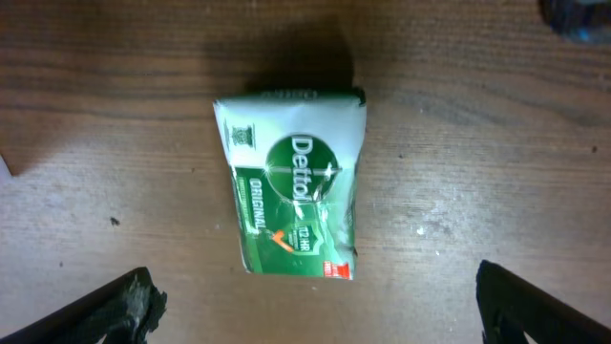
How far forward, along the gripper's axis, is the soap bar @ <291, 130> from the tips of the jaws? I'd say 3.4 cm.
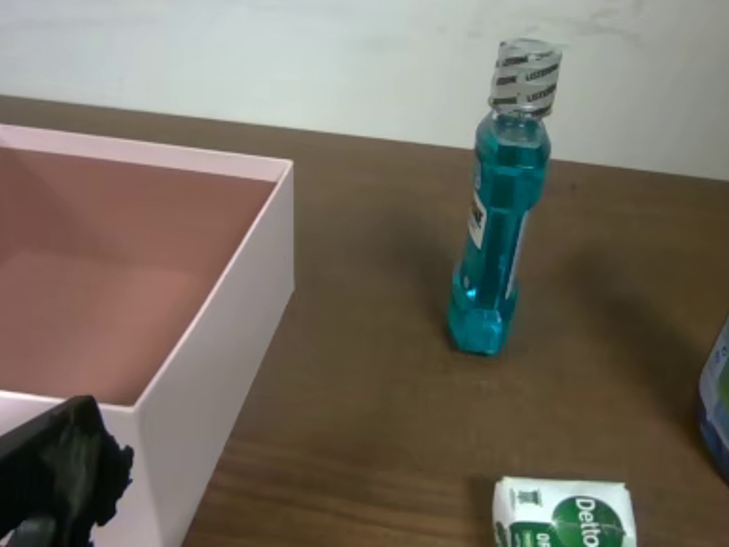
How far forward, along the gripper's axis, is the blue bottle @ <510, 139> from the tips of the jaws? I'd say 21.4 cm.
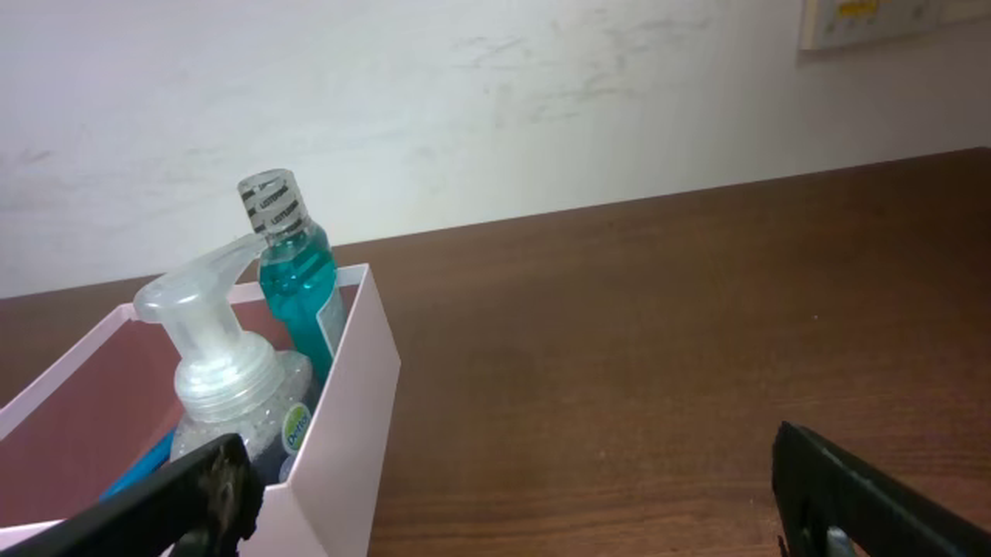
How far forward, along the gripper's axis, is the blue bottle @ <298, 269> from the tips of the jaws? I'd say 19.2 cm.
